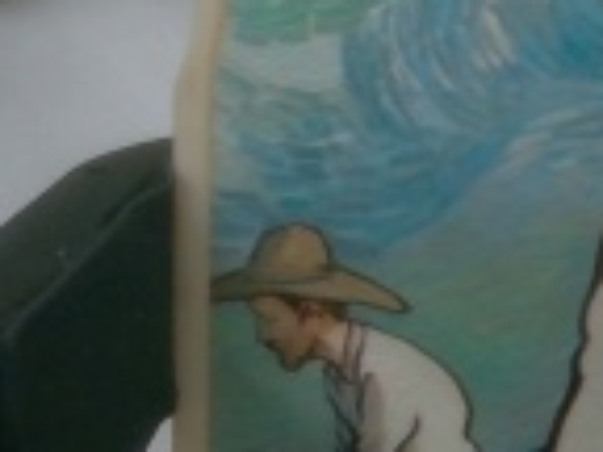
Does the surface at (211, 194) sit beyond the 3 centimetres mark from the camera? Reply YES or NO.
YES
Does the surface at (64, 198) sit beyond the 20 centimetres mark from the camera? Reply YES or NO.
NO
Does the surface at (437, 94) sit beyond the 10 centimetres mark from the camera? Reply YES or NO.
NO
